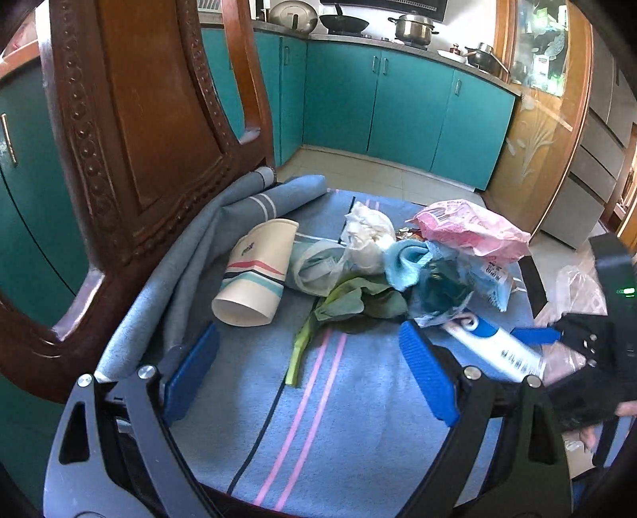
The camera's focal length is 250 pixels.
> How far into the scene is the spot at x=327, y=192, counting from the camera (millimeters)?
357
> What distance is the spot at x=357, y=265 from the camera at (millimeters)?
213
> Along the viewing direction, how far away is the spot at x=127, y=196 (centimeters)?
13.6
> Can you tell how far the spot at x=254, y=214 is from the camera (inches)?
9.9
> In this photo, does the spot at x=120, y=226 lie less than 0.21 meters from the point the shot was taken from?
Yep.
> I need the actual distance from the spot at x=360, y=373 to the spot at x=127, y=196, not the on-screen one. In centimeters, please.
22.6
